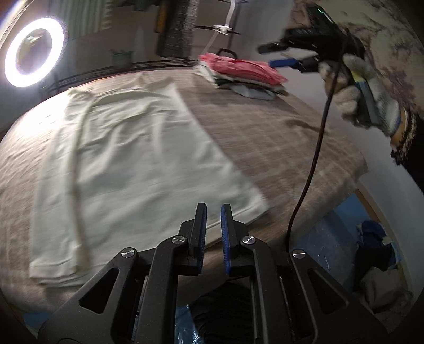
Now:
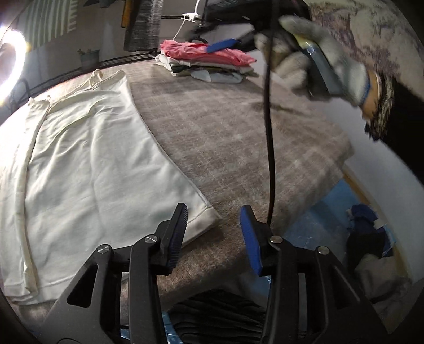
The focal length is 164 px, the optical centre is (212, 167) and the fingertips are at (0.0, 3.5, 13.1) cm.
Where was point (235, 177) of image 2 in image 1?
[278, 179]
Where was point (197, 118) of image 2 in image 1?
[244, 129]
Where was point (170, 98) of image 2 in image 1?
[217, 108]
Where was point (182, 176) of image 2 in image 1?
[242, 174]
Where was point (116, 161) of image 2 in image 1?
[183, 156]
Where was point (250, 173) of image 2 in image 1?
[288, 177]
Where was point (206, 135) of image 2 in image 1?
[253, 144]
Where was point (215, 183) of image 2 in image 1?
[264, 182]
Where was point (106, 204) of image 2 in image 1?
[178, 190]
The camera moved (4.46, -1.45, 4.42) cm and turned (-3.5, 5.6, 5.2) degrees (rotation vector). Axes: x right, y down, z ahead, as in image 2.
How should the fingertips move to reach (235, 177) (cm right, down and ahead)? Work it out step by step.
Same point in image 1: (278, 179)
Lens distortion: too large to triangulate
Depth by eye: about 17.3 cm
Right of the camera = (x - centre x) * depth / focal length = (235 - 212) * 17.3 / 164 = 2.4 cm
Down from the camera = (y - centre y) * depth / focal length = (177 - 167) * 17.3 / 164 = 1.1 cm
Offset = (right, down, depth) - fingertips = (2.4, 1.1, 17.3) - (0.0, 3.5, 13.1) = (2.4, -2.4, 4.2) cm
Is that point where the fingertips would close? no
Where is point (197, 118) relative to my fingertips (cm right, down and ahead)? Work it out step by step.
Same point in image 1: (244, 129)
Lens distortion: too large to triangulate
Depth by eye: about 23.8 cm
Right of the camera: about -2.3 cm
Down from the camera: about -7.4 cm
Offset = (right, down, depth) - fingertips = (-2.3, -7.4, 23.8) - (0.0, 3.5, 13.1) = (-2.3, -10.9, 10.7) cm
Is that point where the fingertips would close? no
